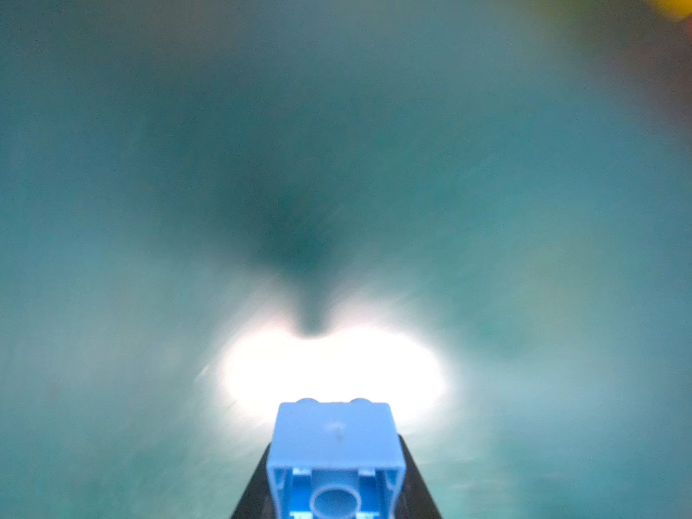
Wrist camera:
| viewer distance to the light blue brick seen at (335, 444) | 72mm |
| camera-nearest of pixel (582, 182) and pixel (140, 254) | pixel (140, 254) |
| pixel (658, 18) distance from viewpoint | 150mm |
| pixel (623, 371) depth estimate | 194mm |
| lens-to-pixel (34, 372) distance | 132mm |
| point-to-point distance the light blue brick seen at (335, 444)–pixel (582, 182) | 171mm |
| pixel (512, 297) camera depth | 169mm |
